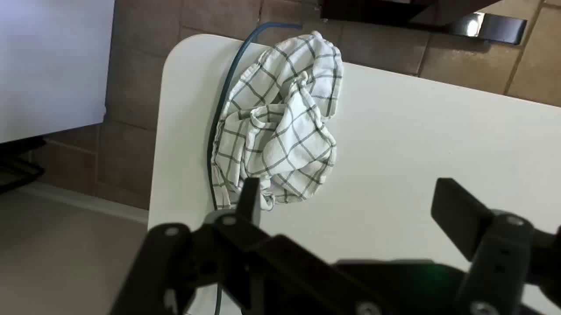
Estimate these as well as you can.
Width across the checked cloth at (x=275, y=147), please. I need it in centimetres. 17.0cm
How long is the checked cloth at (x=275, y=147), measured along its longest visible side in centimetres? 27.7cm
The checked cloth at (x=275, y=147) is how far from the camera in centimetres? 48.3cm
